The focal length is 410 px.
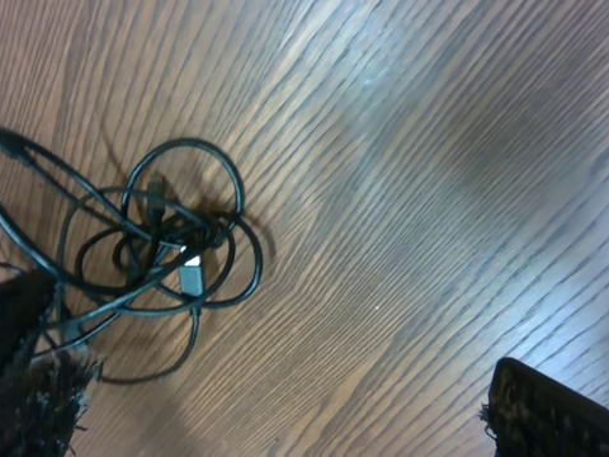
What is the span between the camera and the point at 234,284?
0.956 feet

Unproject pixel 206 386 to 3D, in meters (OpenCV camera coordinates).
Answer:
(-0.080, 0.129, 0.334)

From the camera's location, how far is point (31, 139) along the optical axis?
0.962ft

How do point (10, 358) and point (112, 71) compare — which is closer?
point (10, 358)

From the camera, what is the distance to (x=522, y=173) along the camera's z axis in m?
0.22

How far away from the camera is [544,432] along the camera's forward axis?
0.254ft

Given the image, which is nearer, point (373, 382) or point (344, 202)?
point (344, 202)

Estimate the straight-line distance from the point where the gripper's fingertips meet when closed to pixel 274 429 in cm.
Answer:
27.0

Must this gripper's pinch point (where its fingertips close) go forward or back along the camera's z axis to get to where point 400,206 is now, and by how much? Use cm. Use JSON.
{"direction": "forward", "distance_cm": 14.6}

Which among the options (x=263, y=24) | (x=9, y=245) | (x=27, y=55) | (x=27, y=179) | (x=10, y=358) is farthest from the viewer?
(x=9, y=245)

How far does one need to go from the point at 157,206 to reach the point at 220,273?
0.06 metres

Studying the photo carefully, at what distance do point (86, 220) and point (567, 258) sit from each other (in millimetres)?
319

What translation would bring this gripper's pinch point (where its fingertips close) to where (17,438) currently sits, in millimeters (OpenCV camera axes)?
(-47, 2, -25)

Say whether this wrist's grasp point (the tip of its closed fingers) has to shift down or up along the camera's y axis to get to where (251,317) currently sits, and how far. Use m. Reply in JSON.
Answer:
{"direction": "down", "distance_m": 0.030}

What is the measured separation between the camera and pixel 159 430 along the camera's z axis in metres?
0.37

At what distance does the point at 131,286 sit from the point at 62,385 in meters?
0.24

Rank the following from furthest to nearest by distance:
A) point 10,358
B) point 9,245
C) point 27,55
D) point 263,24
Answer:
point 9,245
point 27,55
point 263,24
point 10,358

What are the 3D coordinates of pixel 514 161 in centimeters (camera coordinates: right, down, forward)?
(11.0, -3.5, 21.8)

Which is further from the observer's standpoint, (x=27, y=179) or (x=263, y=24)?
(x=27, y=179)

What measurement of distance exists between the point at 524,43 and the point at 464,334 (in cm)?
16.6

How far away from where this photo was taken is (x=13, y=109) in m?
0.29

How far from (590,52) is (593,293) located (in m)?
0.13

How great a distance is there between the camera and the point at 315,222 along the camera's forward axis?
0.26m

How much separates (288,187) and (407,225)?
7.5 centimetres

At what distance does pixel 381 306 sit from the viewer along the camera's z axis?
26.7 cm

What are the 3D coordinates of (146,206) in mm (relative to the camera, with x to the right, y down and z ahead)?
(-111, -16, 286)

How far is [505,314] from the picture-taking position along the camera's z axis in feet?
0.81
